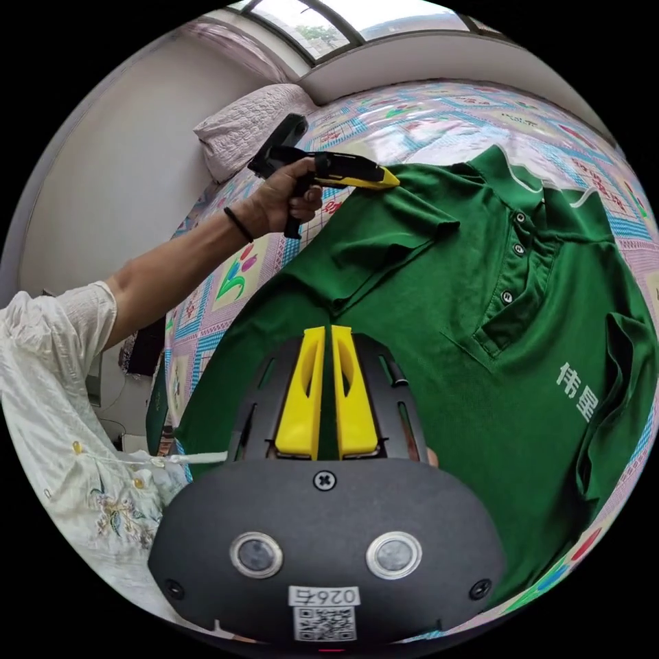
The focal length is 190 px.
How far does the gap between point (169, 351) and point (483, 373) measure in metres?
0.776

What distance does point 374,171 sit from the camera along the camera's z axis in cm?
18.2

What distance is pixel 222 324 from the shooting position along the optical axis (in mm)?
347

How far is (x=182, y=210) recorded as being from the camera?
1376 mm

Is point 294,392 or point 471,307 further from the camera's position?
point 471,307

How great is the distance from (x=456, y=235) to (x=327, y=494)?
8.42 inches

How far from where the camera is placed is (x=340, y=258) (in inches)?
8.37

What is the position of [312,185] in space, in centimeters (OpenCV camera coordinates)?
(-1.8, -18.5, 20.0)

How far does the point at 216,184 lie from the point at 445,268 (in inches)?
84.08

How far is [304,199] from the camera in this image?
20.5 centimetres

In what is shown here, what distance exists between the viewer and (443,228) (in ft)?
0.513

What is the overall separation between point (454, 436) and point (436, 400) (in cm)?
3.0

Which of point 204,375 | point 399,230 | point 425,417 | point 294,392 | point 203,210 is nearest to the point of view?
point 294,392

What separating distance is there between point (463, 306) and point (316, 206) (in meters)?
0.208

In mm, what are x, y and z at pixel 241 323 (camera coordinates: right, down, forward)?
(-134, -14, 285)

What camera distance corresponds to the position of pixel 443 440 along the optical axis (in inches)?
4.24

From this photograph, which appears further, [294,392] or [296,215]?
[296,215]

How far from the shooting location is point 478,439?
0.095 m

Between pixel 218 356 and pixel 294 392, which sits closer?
pixel 294 392

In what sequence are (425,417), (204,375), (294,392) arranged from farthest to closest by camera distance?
(204,375)
(425,417)
(294,392)

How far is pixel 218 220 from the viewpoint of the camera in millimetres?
195

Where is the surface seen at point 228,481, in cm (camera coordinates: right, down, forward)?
(-2.8, 4.3, 4.1)

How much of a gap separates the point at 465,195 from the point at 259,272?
0.334m
